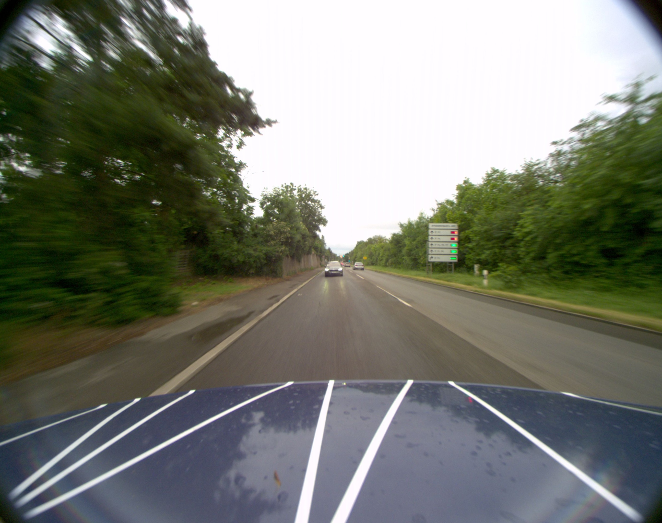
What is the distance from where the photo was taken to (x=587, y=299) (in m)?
8.23

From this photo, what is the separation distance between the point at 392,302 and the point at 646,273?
31.8 feet

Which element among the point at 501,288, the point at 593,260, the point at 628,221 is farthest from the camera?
the point at 501,288

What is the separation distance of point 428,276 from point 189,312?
18801 mm

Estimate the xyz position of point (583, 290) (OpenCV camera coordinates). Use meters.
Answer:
(10.52, 1.11, 9.72)

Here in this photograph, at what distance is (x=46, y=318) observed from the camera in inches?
147

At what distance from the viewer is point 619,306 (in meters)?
7.56

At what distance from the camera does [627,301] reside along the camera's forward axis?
318 inches

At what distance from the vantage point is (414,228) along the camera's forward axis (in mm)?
36616

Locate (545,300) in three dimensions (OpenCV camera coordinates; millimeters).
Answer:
(8865, 1497, 9673)

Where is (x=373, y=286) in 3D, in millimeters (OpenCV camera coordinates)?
(2462, 1351, 14072)

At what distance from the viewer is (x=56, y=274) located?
13.4ft

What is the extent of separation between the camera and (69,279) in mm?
4169

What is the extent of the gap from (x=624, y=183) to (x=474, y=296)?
6883 mm

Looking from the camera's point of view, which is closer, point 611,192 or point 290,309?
point 290,309

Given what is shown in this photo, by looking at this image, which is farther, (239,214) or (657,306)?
(239,214)

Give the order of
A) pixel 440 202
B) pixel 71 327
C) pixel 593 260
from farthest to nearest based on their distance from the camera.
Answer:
pixel 440 202
pixel 593 260
pixel 71 327

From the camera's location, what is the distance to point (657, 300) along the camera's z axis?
24.9ft

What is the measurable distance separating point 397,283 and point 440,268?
1060 centimetres

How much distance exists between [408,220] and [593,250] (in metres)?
24.8

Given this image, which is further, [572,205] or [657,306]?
[572,205]

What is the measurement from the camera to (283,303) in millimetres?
8606

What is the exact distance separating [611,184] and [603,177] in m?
1.38
